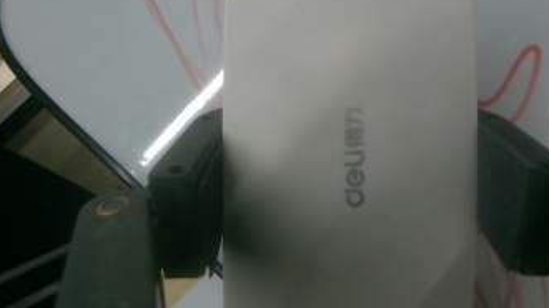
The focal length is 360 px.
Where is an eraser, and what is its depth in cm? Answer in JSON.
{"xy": [350, 100], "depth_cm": 8.4}
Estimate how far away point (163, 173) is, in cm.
6.8
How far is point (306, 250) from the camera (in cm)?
8.4
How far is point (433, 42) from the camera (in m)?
0.085
